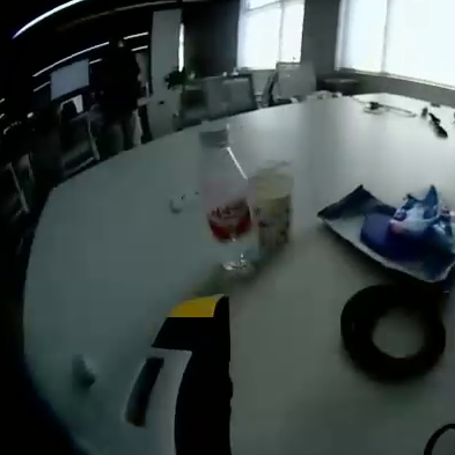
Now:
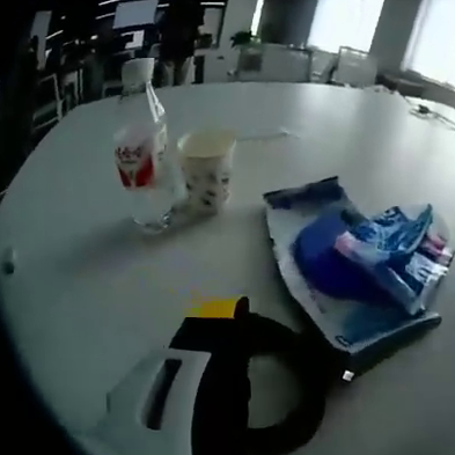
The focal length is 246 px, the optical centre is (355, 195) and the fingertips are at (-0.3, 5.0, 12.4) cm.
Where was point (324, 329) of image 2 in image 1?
[417, 276]
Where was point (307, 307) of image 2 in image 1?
[400, 269]
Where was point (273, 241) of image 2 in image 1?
[349, 241]
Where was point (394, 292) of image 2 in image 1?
[440, 245]
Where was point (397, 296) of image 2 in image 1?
[443, 246]
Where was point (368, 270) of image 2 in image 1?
[419, 237]
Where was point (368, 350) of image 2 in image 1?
[447, 276]
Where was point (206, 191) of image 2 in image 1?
[285, 223]
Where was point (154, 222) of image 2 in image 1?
[243, 264]
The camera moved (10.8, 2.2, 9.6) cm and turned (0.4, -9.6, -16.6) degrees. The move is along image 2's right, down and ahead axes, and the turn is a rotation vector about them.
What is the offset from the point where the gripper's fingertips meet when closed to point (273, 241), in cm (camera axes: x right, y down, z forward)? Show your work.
Same point in image 1: (349, 241)
Lens distortion: small
With the camera's turn undone = (349, 241) rotated by (-0.4, 9.6, 16.6) degrees = (377, 245)
Disparity in x = 377 - 273 = 104 px
Pixels from centre = 377 - 355 = 22 px
Depth = (focal length * move right - pixels from centre * move ahead) / disparity = (246 * 10.8 - 22 * 9.6) / 104 = (2656.8 - 211.2) / 104 = 2445.6 / 104 = 23.5 cm
Right of the camera: about -8.3 cm
Down from the camera: about 4.7 cm
From the fingertips = (right, down, depth) - fingertips = (-8.3, 4.7, 23.5) - (-0.3, 5.0, 12.4) = (-8.0, -0.3, 11.1) cm
Between the fingers? no
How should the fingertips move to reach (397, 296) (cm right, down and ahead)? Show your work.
Same point in image 1: (443, 246)
Lens distortion: small
With the camera's turn undone = (443, 246) rotated by (-0.4, 9.6, 16.6) degrees = (472, 283)
Disparity in x = 472 - 397 = 75 px
Pixels from centre = 472 - 355 = 117 px
Depth = (focal length * move right - pixels from centre * move ahead) / disparity = (246 * 10.8 - 117 * 9.6) / 75 = (2656.8 - 1123.2) / 75 = 1533.6 / 75 = 20.4 cm
Right of the camera: about 3.8 cm
Down from the camera: about 9.1 cm
From the fingertips = (right, down, depth) - fingertips = (3.8, 9.1, 20.4) - (-0.3, 5.0, 12.4) = (4.1, 4.1, 8.0) cm
Between the fingers? no
